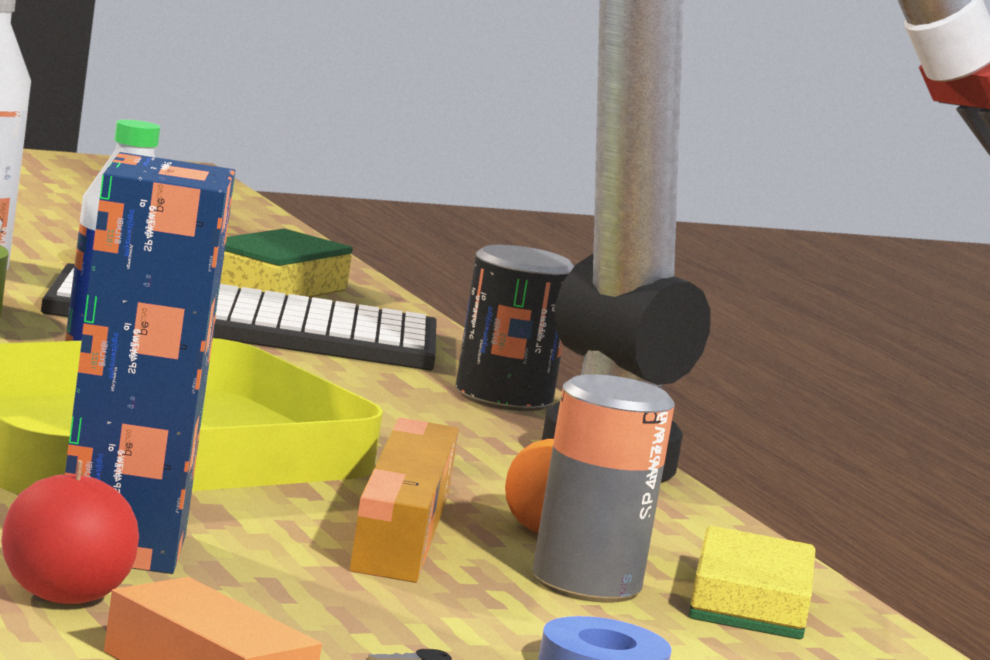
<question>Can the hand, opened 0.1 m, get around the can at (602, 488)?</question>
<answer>Yes.</answer>
